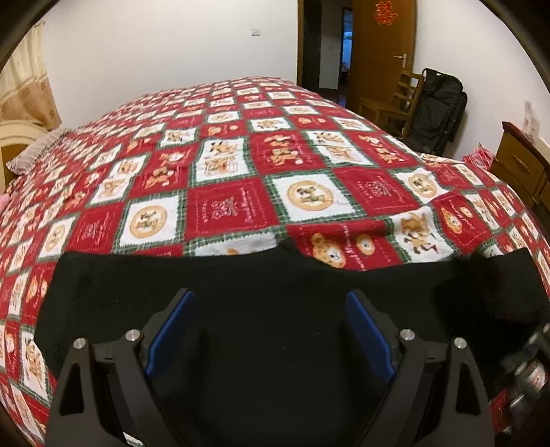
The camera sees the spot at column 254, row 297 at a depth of 148 millimeters.
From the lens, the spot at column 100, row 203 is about 239 millimeters away.
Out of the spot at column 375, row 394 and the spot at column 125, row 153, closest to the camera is the spot at column 375, row 394.
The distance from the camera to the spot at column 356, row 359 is 111 millimeters.
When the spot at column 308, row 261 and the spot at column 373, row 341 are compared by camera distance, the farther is the spot at column 308, row 261.
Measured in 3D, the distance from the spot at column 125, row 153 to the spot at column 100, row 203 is 167 millimeters.
